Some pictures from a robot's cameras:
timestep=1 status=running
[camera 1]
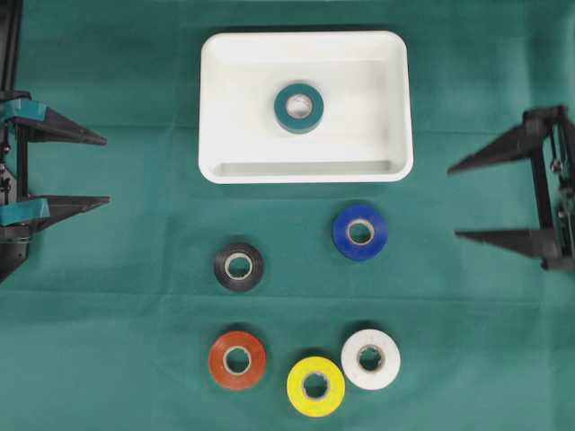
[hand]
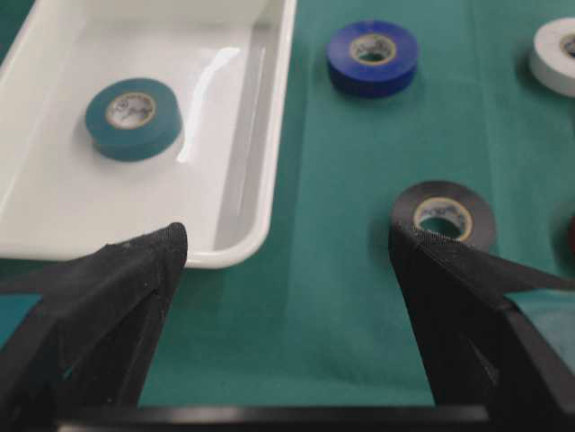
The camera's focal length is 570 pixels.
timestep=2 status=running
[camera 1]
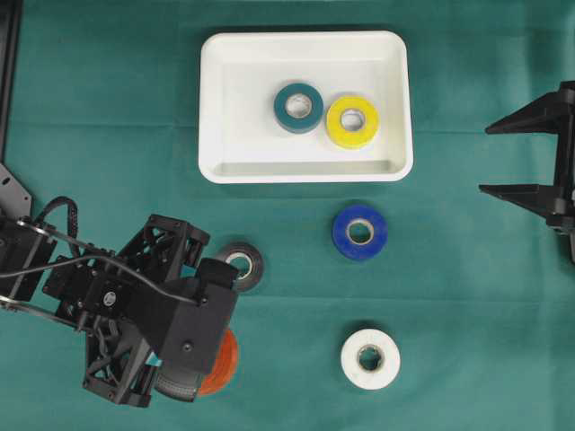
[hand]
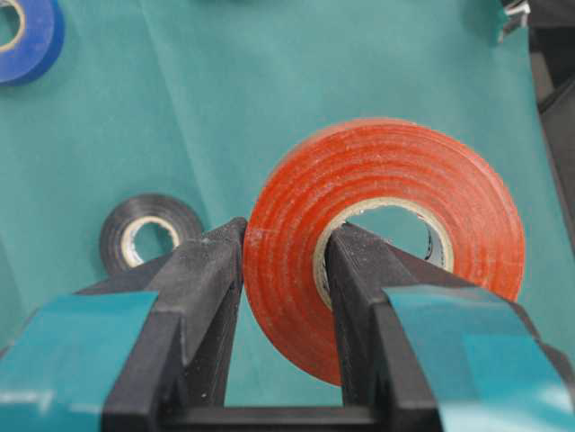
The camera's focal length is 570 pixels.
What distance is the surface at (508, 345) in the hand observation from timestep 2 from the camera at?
The camera is 73 millimetres from the surface at (508, 345) in the hand observation from timestep 2.
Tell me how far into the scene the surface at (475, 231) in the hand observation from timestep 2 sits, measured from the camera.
Roughly 134 millimetres from the viewpoint.
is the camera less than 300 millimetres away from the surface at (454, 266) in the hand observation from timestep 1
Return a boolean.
True
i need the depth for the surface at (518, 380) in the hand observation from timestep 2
The camera is 66 millimetres from the surface at (518, 380) in the hand observation from timestep 2.
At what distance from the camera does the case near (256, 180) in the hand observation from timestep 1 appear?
Looks like 388 millimetres.
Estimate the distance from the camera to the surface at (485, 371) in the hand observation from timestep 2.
Somewhere near 69 millimetres.
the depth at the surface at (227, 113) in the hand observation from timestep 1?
Somewhere near 459 millimetres.
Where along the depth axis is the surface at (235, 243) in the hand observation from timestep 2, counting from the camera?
Close to 132 millimetres.
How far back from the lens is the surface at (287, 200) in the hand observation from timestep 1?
About 408 millimetres.
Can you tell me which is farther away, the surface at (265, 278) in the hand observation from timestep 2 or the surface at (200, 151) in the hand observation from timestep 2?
The surface at (200, 151) in the hand observation from timestep 2 is more distant.
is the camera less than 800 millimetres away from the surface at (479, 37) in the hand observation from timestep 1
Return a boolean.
True
